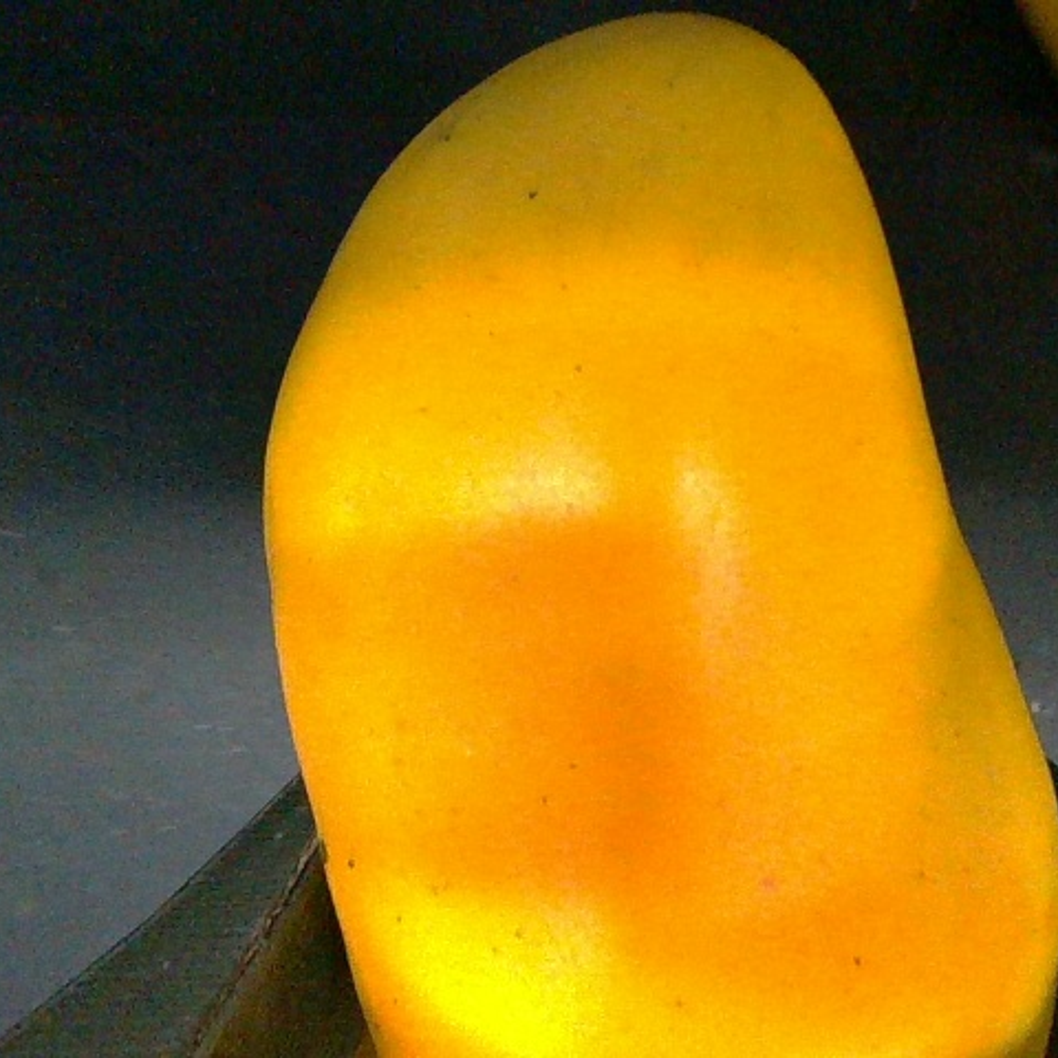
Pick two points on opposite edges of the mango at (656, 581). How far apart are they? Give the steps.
Physical size ≈ 5.4 cm
Edge pixels: (284, 673), (952, 509)
Apparent size = √((952 - 284)² + (673 - 509)²) = 688 px
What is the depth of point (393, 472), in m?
0.064
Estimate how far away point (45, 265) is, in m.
0.129
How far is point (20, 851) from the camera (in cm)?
13.2
